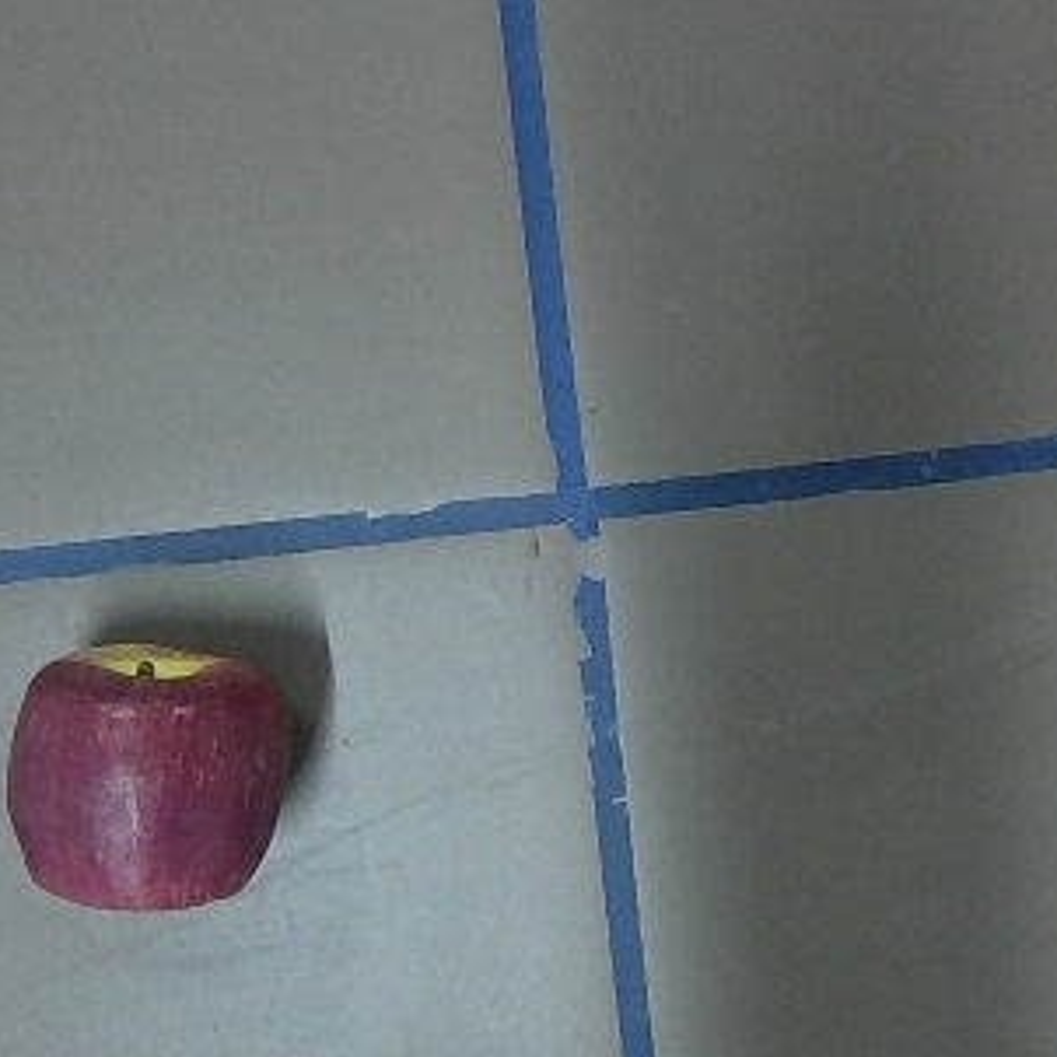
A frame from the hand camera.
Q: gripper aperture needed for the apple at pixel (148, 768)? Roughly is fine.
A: It measures about 77 millimeters.
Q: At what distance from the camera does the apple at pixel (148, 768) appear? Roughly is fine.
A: About 449 millimeters from the camera.
